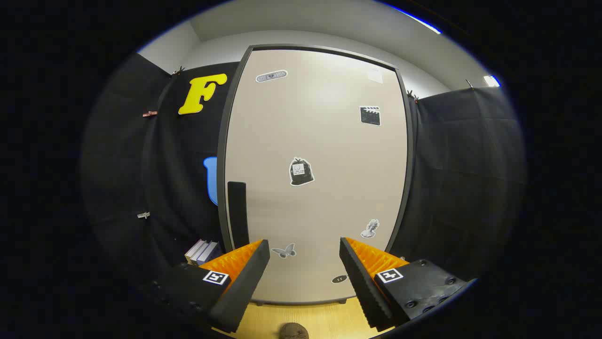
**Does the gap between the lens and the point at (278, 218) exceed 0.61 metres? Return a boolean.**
false

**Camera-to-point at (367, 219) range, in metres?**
0.284 metres

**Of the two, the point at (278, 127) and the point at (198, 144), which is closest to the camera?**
the point at (278, 127)

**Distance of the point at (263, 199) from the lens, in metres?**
0.256 metres

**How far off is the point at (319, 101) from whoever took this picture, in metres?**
0.243 metres

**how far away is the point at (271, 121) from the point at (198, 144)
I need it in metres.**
0.638 metres

